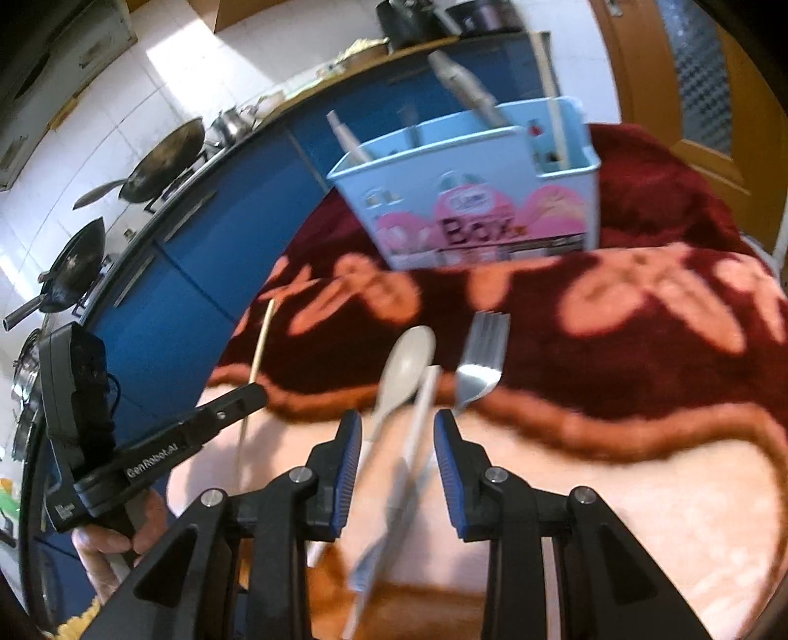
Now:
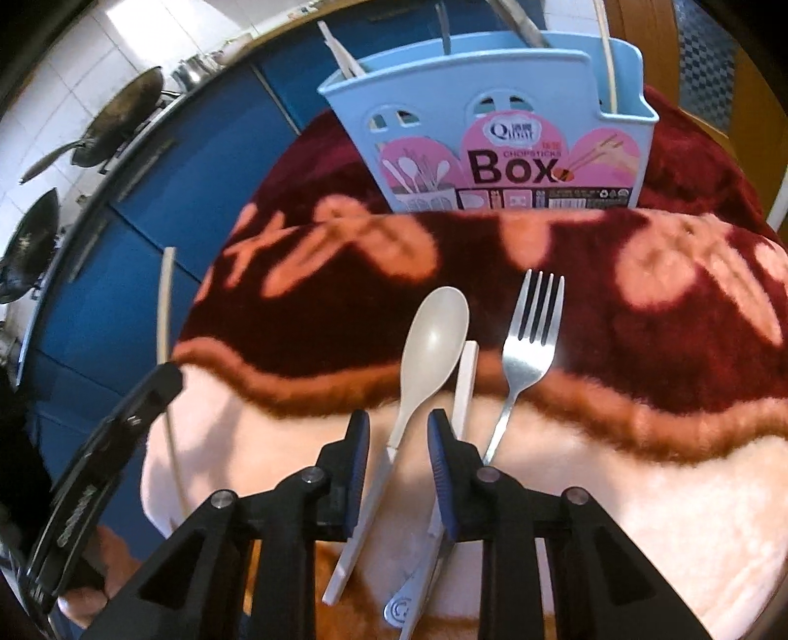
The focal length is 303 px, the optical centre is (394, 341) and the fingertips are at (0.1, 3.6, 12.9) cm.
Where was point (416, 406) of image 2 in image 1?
[385, 415]
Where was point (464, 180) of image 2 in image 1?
[440, 243]
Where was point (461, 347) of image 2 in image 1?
[425, 370]
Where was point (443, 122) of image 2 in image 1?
[418, 199]
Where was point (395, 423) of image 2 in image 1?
[371, 428]
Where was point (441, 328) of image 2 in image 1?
[411, 356]
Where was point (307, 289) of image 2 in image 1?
[322, 329]
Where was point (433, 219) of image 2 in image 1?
[420, 275]
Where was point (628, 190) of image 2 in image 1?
[581, 235]
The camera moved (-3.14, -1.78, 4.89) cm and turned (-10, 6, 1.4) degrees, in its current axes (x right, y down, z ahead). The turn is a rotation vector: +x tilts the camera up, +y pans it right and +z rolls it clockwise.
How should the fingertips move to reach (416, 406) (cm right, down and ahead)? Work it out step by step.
Same point in image 1: (385, 415)
Lens distortion: small
Without the rotation = (385, 415) rotated by (10, -6, -1.4) degrees = (355, 362)
Disparity in x = 355 − 416 = -61 px
Pixels from centre = 355 − 394 = -39 px
Depth = (focal length × move right − pixels from centre × move ahead) ÷ disparity = (303 × (-3.14) − (-39) × 4.89) ÷ (-61) = (-951.42 − (-190.71)) ÷ (-61) = -760.71 ÷ (-61) = 12.5 cm
Right of the camera = (x − centre x) × depth ÷ focal length = (416 − 394) × 12.5 ÷ 303 = 0.9 cm
Down from the camera = (y − centre y) × depth ÷ focal length = (406 − 341) × 12.5 ÷ 303 = 2.7 cm
From the fingertips = (right, down, depth) − fingertips = (0.9, 2.7, 12.5) − (0.1, 3.6, 12.9) = (0.8, -0.9, -0.4) cm
Between the fingers? maybe
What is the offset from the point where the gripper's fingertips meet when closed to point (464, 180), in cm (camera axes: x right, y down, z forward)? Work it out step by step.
Same point in image 1: (440, 243)
Lens distortion: too large to triangulate
Depth ≈ 16.2 cm
Right of the camera ≈ 4.2 cm
Down from the camera ≈ -9.8 cm
From the fingertips = (right, down, depth) − fingertips = (4.2, -9.8, 16.2) − (0.1, 3.6, 12.9) = (4.1, -13.4, 3.3) cm
Between the fingers? no
